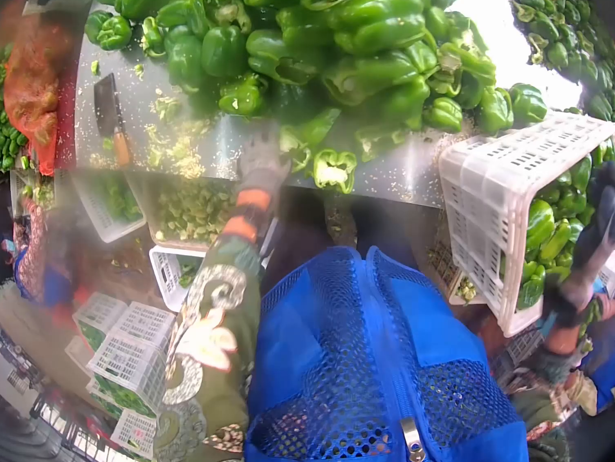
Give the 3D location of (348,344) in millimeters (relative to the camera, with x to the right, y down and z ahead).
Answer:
(33, 90, 185)

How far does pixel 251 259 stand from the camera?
33.7cm

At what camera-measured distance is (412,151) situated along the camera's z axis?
49.1cm

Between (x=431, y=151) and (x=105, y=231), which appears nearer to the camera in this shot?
(x=431, y=151)

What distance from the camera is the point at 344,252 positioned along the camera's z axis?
33.5 cm

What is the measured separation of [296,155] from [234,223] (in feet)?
0.663

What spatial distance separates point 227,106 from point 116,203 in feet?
2.742

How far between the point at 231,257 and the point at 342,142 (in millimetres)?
361

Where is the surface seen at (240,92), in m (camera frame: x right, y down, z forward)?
(-0.119, -0.247, 0.389)

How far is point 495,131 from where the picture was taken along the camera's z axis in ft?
1.385

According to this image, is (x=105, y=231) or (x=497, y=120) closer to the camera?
(x=497, y=120)

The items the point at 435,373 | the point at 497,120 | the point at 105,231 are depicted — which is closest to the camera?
the point at 435,373

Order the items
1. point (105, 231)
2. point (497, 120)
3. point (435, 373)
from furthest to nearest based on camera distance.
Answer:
1. point (105, 231)
2. point (497, 120)
3. point (435, 373)

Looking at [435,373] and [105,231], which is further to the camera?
[105,231]

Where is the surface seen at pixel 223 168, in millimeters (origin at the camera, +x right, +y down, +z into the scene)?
(-180, -134, 509)

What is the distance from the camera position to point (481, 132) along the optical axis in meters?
0.460

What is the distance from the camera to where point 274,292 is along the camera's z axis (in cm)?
39.4

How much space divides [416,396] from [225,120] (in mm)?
528

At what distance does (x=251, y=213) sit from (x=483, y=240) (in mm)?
436

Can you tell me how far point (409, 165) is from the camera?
19.90 inches

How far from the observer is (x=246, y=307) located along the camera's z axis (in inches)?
11.78

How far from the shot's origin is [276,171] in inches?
16.27

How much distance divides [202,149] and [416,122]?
447mm
